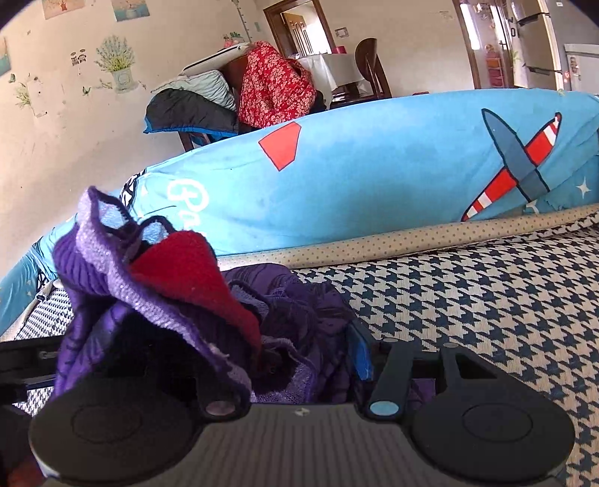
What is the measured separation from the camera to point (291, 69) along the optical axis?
106.4 centimetres

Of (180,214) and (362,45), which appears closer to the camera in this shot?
(180,214)

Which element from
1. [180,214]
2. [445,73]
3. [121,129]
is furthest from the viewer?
[445,73]

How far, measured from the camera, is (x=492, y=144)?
257mm

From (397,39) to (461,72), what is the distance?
0.904 meters

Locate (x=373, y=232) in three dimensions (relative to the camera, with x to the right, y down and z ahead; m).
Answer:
(0.093, -0.036, 0.347)

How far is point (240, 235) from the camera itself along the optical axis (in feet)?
1.356

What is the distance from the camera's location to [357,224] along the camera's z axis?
1.149 ft

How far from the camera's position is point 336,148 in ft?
1.068

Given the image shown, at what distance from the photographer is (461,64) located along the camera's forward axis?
240.5 centimetres

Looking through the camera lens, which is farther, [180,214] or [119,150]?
[119,150]

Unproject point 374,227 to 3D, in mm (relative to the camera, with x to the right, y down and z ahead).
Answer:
(93, -42, 345)

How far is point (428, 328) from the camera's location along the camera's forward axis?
8.96 inches

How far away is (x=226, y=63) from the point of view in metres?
1.107

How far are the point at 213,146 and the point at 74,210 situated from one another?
1323 millimetres

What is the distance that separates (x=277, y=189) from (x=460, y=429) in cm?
35.5

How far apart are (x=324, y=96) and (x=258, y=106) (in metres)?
0.451

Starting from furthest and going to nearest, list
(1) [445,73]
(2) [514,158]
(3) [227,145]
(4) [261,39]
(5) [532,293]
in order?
(1) [445,73], (4) [261,39], (3) [227,145], (2) [514,158], (5) [532,293]

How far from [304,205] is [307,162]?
56mm

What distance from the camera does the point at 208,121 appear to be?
130.9 cm

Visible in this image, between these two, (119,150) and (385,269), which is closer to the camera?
(385,269)

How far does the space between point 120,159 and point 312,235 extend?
1570mm

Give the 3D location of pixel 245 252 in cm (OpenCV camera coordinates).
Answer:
(-8.6, -1.3, 42.3)
